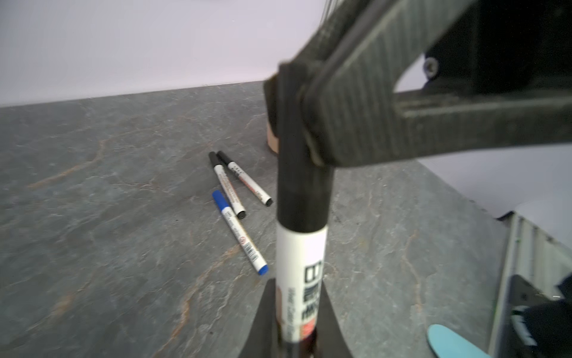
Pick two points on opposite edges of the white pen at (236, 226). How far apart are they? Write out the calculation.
Physical size ~ 13.7 cm
Edges: (214, 190), (265, 273)
Apparent size = sqrt((265 - 214)**2 + (273 - 190)**2) = 97 px
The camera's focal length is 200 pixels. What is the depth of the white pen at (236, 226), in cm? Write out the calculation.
Distance from the camera = focal length * physical size / apparent size = 200 * 13.7 / 97 = 28.2 cm
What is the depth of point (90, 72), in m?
0.395
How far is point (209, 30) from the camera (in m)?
0.488
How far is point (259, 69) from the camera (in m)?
0.636
